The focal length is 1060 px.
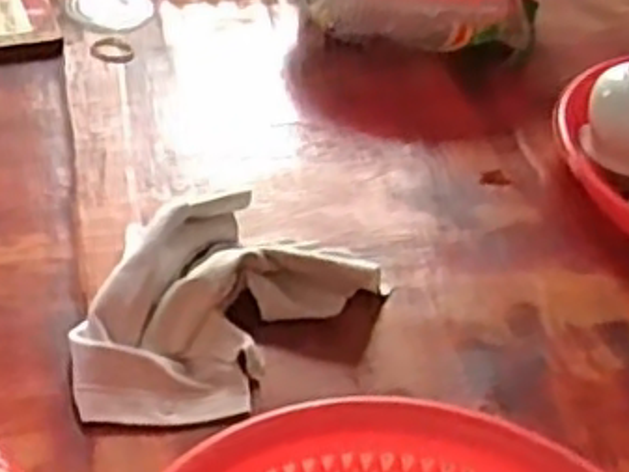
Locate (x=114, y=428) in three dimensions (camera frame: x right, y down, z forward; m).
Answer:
(-0.108, 0.104, 0.573)

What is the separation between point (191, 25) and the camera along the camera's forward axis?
2.949 ft

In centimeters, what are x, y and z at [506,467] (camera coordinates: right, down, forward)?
(8.5, 10.3, 49.2)

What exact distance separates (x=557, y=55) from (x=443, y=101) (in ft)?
0.69

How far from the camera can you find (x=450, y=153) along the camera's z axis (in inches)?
31.41

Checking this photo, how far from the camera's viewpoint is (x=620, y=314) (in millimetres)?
682

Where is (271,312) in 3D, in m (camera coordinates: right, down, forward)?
(-0.026, 0.046, 0.641)

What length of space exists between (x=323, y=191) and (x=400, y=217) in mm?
56

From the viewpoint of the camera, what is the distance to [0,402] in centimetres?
58.1

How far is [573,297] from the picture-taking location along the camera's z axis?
0.68 m

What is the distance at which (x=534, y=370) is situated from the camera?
0.64 meters

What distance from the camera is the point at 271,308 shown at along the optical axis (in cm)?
64.2

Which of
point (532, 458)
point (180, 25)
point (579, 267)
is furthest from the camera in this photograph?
point (180, 25)

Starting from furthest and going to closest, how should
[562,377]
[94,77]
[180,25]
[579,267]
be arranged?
1. [180,25]
2. [94,77]
3. [579,267]
4. [562,377]

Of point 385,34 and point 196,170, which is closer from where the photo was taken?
point 196,170

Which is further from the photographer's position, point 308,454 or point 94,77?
point 94,77

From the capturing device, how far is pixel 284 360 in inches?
24.52

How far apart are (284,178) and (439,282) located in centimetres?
13.3

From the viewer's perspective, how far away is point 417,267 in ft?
2.27

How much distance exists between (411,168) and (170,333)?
0.821 feet

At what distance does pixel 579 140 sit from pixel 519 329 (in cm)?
20.2

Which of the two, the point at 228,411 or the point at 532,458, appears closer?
the point at 532,458

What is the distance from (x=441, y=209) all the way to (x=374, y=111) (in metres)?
0.12
